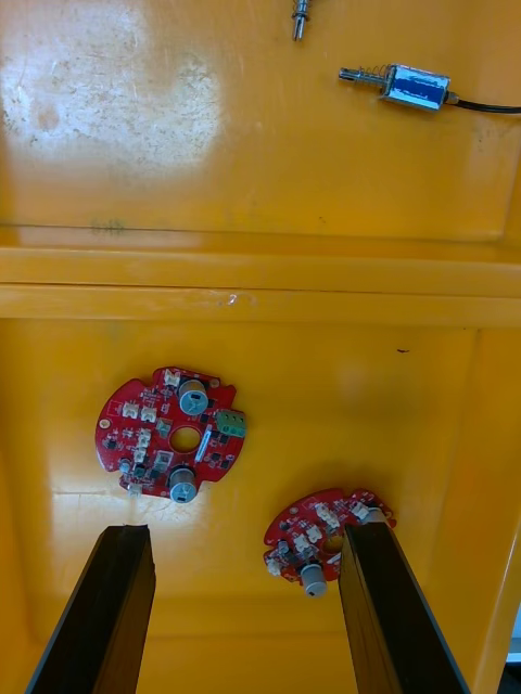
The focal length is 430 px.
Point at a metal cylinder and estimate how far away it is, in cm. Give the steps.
Position in the image: (183, 483)
Endpoints: (183, 468), (183, 502)
Size in the image = 502 − 468 = 34 px
Real size ≈ 2.0 cm
Distance from the camera = focal length × real size ÷ size in the image = 430 × 2.0 ÷ 34 = 25.3 cm
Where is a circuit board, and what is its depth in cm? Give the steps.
Position in the image: (138, 429)
Endpoints: (98, 455), (235, 410)
Size in the image = √((235 − 98)² + (455 − 410)²) = 144 px
Real size ≈ 8.8 cm
Distance from the camera = focal length × real size ÷ size in the image = 430 × 8.8 ÷ 144 = 26.3 cm
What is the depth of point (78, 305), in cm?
18.4
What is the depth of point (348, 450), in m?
0.29
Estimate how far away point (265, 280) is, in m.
0.18
